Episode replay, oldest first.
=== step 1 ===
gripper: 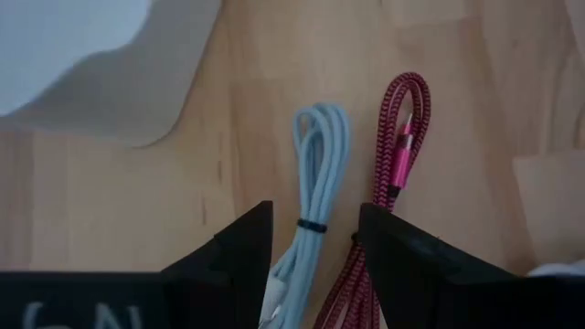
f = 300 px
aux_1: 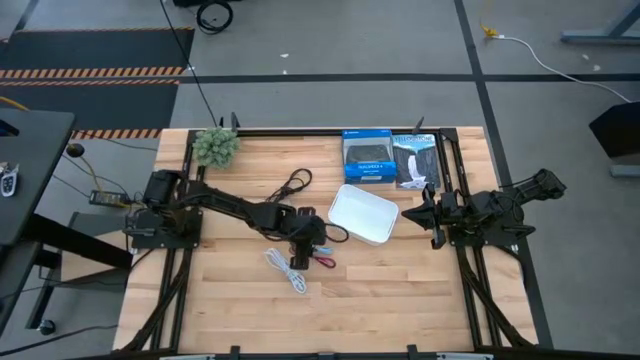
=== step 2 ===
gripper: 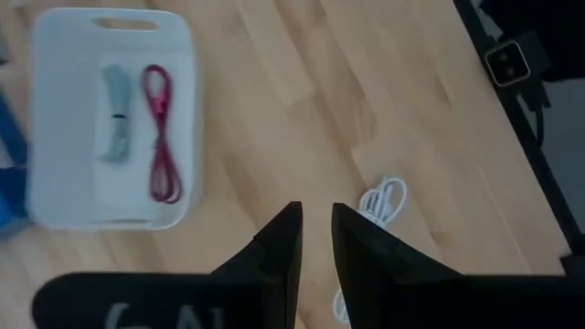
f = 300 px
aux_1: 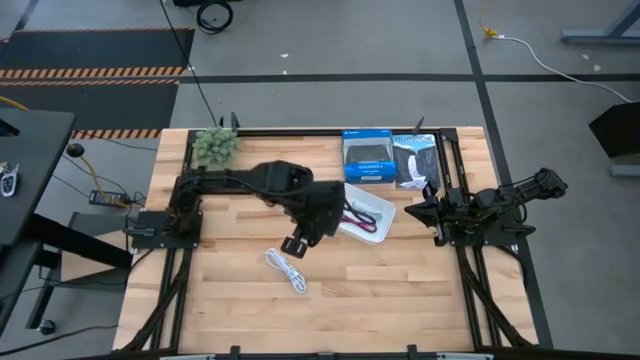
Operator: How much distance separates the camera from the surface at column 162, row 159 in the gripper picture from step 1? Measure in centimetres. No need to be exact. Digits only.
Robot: 15
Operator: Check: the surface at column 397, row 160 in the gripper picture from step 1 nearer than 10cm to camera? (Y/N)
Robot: N.
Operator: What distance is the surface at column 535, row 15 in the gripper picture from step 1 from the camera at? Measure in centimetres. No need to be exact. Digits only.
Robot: 16
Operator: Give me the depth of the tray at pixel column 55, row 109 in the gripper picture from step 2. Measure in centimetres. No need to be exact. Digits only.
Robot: 27
